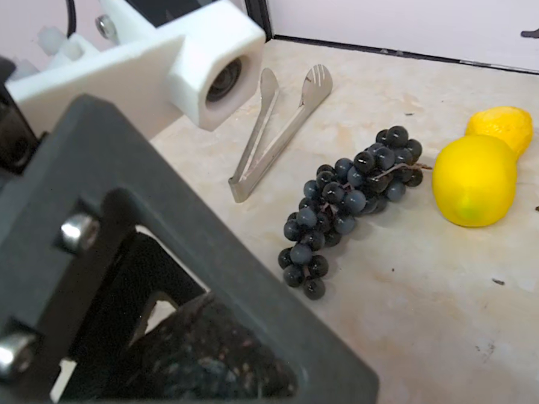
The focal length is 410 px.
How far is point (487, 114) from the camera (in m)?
0.371
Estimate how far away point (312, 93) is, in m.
0.539
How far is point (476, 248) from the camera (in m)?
0.333
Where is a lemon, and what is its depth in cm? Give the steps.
Pixel: (474, 170)
Endpoints: (474, 135), (474, 226)
Size in pixels = 226 − 135 = 91 px
Actual size ≈ 7.2 cm
Depth = focal length × actual size ÷ size in pixels = 410 × 7.2 ÷ 91 = 32.4 cm
